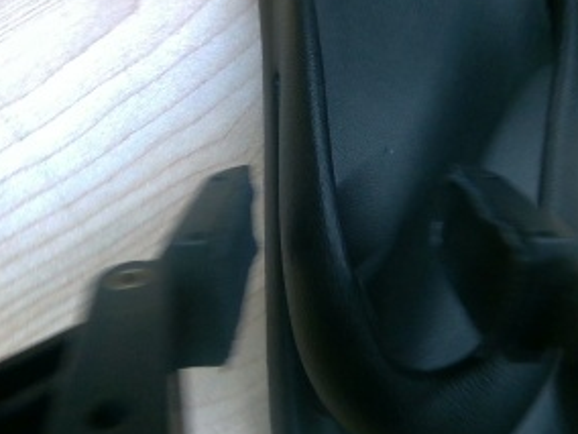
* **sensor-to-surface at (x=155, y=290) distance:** 71 mm
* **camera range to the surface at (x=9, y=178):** 152 mm
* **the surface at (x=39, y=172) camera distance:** 152 mm
